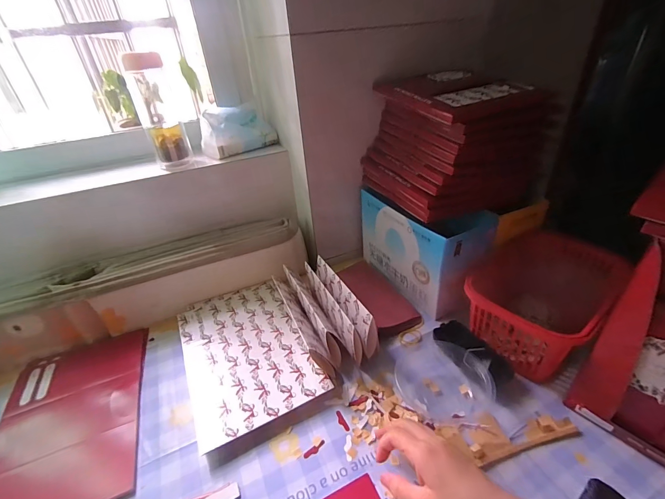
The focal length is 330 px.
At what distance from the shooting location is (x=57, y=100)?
31.99 inches

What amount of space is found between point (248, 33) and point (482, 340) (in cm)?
68.2

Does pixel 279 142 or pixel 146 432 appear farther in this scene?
pixel 279 142

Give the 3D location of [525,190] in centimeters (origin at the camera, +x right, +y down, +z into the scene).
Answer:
(31.1, -9.6, 53.0)

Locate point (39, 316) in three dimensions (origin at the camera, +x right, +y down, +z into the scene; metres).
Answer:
(-0.458, 0.104, 0.513)

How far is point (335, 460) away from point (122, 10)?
105.0 centimetres

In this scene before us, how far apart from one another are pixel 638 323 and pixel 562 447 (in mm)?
172

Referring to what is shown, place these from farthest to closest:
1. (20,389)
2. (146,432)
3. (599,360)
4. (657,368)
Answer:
1. (20,389)
2. (146,432)
3. (599,360)
4. (657,368)

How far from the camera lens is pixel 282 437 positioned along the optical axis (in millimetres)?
408

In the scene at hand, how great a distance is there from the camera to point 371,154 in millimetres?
594

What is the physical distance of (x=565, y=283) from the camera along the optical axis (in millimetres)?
528

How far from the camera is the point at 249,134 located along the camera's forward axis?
625 mm

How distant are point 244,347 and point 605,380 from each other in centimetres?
45.8

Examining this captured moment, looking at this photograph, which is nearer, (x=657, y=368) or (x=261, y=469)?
(x=657, y=368)

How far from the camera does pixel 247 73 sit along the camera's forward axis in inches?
26.53

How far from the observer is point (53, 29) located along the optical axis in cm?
74.5

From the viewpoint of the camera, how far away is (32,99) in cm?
78.1

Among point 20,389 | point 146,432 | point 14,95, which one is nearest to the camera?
point 146,432

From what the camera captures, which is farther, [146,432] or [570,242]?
[570,242]

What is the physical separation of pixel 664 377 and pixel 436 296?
0.262 metres

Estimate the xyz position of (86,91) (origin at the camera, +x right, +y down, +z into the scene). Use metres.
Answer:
(-0.615, -0.397, 0.824)

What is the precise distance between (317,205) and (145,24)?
0.633 metres

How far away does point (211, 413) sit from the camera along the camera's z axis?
1.395 ft
